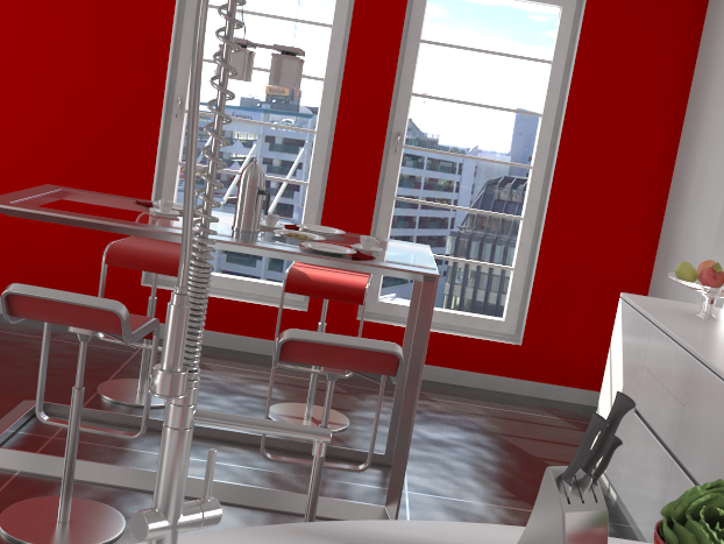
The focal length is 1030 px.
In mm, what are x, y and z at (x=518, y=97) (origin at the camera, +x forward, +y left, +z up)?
(6068, -922, 1028)

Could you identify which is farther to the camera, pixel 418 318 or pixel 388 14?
pixel 388 14

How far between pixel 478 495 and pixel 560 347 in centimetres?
195

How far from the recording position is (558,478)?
160cm

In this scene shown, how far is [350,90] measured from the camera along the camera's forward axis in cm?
596

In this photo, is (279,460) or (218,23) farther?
(218,23)

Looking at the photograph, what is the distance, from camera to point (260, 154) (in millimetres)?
6150

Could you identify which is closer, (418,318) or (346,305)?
(418,318)

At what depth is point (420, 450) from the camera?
4907mm

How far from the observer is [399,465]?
392 cm

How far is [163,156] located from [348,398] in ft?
6.12

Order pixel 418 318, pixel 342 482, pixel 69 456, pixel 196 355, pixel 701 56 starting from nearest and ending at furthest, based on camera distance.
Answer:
pixel 196 355 < pixel 69 456 < pixel 418 318 < pixel 342 482 < pixel 701 56

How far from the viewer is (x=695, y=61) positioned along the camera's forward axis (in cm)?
590

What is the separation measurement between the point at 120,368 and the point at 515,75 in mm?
2797

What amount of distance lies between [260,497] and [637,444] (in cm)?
157

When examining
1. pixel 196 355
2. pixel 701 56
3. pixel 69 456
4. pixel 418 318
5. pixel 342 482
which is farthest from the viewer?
pixel 701 56

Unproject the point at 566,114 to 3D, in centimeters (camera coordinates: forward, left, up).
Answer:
(596, -118, 91)

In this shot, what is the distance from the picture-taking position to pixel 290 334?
3.17 metres

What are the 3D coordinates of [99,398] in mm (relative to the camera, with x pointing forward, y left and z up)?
(4918, 1245, -602)

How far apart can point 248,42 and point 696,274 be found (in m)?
2.18

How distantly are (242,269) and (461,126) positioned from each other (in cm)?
157

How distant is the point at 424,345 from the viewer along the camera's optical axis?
3.82 meters

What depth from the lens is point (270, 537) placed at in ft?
5.33
